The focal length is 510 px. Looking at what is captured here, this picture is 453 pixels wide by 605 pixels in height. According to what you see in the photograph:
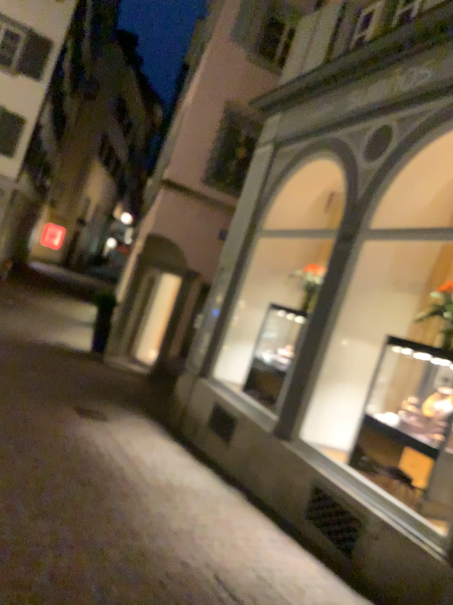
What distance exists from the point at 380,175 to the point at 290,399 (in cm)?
224

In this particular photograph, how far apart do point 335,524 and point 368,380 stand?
5.02ft

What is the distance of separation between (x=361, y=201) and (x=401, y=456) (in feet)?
7.53

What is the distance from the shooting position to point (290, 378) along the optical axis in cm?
497

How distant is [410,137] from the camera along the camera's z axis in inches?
176

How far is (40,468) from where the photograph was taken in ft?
12.7

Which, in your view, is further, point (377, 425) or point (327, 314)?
point (327, 314)

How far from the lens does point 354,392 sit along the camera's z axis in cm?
488

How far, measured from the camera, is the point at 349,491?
3.82 m

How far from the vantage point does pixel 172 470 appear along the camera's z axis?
487 centimetres

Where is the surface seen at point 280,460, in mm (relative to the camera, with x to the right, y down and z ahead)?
(502, 1502, 4672)

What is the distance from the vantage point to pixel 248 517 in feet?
13.5

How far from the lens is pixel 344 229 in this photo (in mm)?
4906

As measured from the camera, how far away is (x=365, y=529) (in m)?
3.51

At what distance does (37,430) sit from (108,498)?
135cm

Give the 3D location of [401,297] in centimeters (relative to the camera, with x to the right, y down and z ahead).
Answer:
(165, 2, 483)

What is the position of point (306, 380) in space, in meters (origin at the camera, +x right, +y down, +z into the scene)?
(0.75, 0.78, 4.75)

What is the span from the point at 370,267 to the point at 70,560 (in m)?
3.49

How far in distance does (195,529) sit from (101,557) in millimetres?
959
